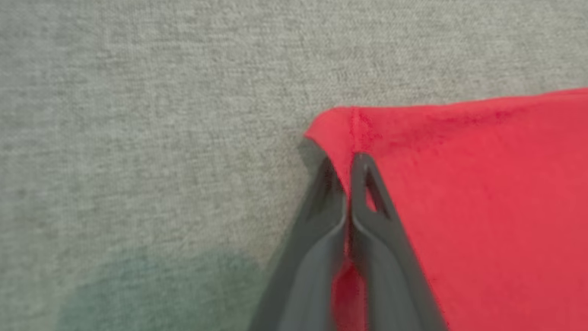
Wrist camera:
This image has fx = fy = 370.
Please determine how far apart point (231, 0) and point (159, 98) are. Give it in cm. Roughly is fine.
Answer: 4 centimeters
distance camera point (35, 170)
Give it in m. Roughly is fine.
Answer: 0.08 meters
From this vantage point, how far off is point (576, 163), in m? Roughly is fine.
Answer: 0.11 meters
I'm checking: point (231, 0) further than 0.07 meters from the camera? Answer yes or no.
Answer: yes
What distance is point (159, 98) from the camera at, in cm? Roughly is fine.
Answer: 9 centimeters
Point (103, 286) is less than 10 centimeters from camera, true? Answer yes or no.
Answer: yes
